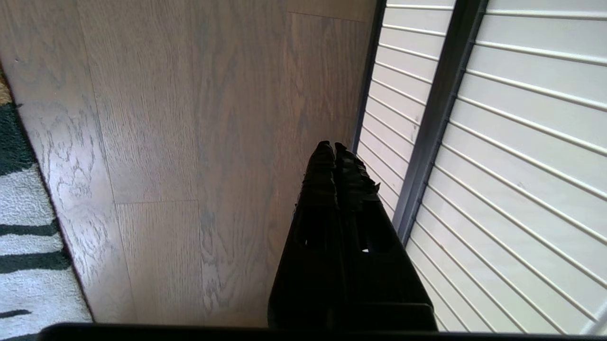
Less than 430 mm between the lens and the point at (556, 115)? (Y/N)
Y.
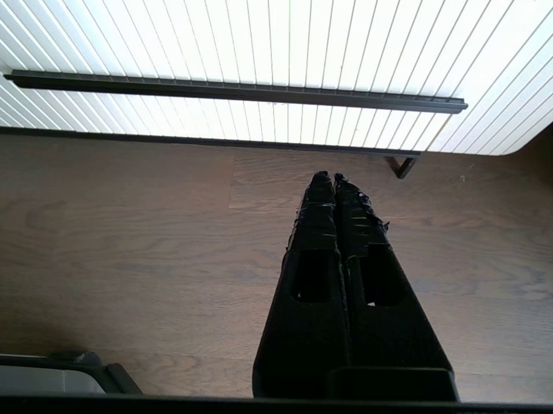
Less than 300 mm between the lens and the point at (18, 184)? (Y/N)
N.
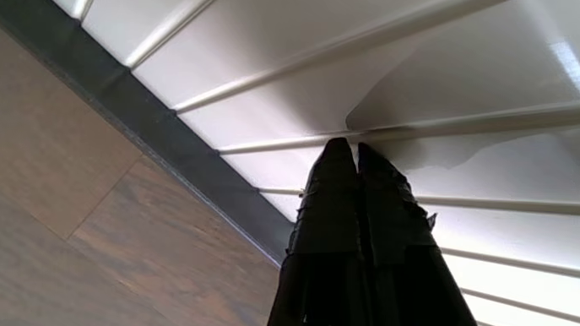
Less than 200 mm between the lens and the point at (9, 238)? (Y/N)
N.
